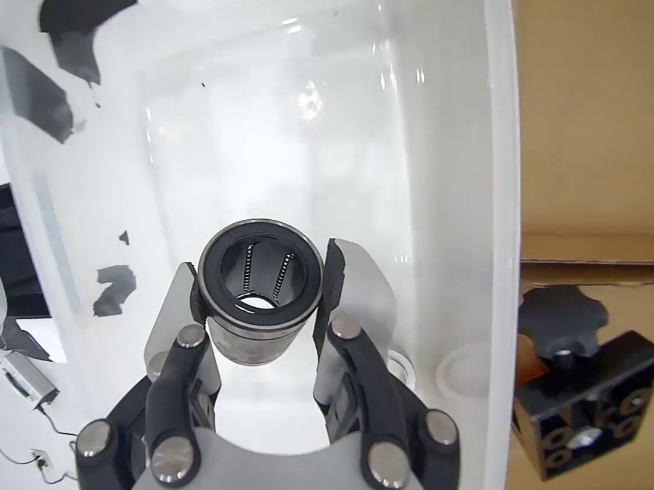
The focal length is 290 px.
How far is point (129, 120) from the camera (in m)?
0.20
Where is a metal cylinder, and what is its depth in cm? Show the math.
Position in the image: (257, 322)
Endpoints: (205, 303), (322, 277)
Apparent size = √((322 - 205)² + (303 - 277)²) = 120 px
Physical size ≈ 4.6 cm
Depth = focal length × physical size / apparent size = 290 × 4.6 / 120 = 11.1 cm
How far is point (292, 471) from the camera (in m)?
0.06
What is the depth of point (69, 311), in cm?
14.4
